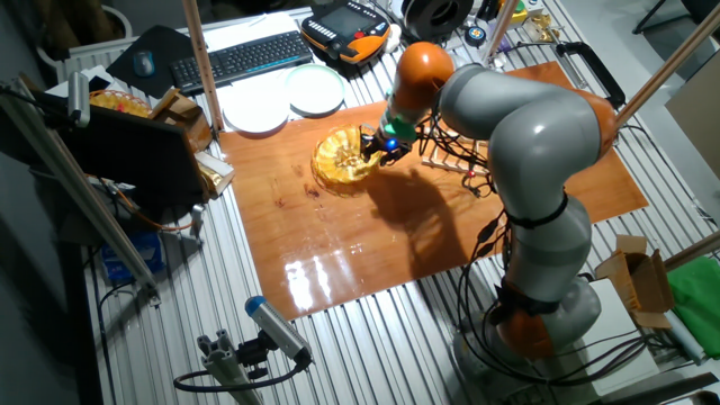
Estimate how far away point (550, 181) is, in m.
0.790
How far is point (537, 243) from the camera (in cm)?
87.6
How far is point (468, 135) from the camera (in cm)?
96.7
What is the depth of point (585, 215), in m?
0.870
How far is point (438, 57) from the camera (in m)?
1.072
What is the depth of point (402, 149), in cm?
138.3
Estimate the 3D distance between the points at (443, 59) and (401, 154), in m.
0.361
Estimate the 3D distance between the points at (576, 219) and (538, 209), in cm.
8.3
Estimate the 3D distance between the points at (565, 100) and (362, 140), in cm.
63.6
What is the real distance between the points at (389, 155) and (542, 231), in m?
0.611
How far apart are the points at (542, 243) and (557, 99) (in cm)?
24.1
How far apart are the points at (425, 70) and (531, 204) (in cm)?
39.8
